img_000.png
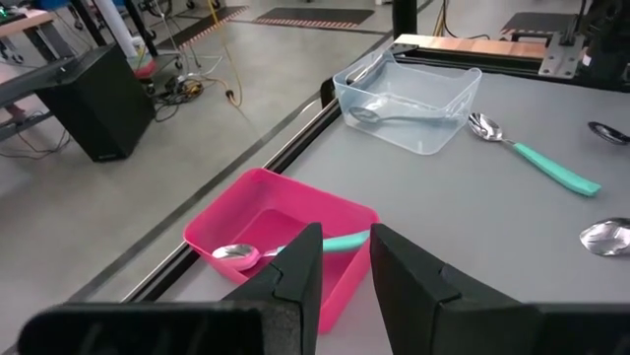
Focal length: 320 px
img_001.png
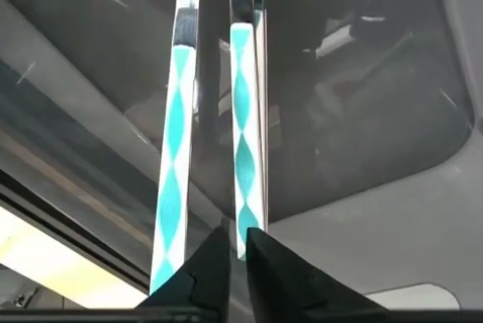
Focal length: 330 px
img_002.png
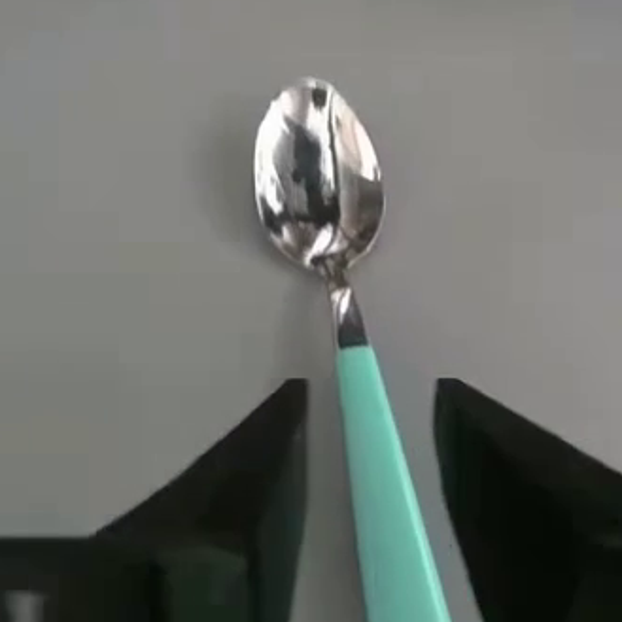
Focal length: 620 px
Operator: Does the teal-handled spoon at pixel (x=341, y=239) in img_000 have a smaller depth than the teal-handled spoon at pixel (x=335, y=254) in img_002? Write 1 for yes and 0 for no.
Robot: 0
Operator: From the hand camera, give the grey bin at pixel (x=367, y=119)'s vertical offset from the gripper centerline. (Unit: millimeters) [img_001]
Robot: 34 up
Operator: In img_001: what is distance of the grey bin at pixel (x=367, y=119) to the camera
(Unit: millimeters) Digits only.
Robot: 133
